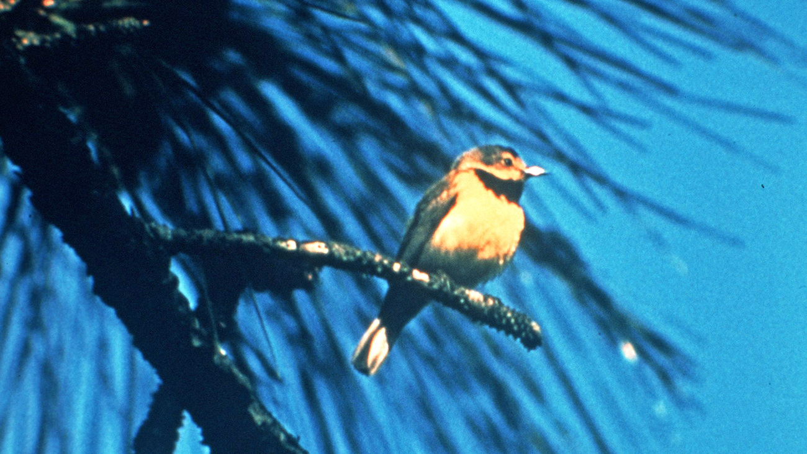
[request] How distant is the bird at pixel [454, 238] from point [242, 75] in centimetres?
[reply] 23.6 cm
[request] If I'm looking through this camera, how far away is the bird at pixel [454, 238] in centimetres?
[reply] 53.6 cm
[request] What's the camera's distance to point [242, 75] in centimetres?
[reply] 31.4 cm
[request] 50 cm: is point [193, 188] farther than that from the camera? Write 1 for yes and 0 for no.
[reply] 0
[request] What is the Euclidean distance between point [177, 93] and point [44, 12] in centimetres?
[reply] 4.0 cm
